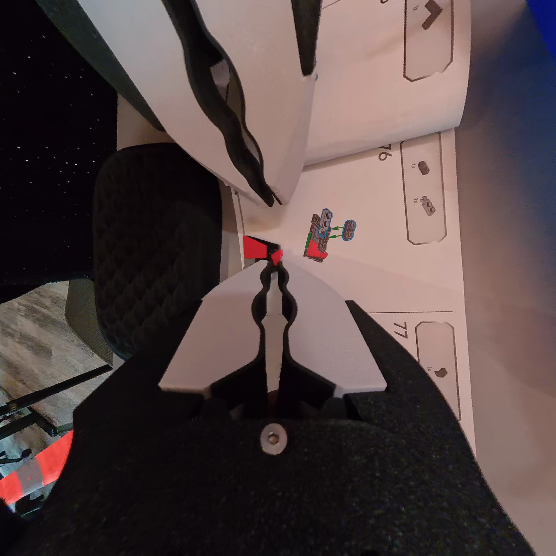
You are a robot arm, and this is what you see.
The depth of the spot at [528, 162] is 10.2 cm.
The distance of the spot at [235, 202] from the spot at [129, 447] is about 14.2 cm.
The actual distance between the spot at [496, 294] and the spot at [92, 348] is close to 41.9 cm.
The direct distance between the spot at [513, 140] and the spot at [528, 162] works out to 1.2 cm.
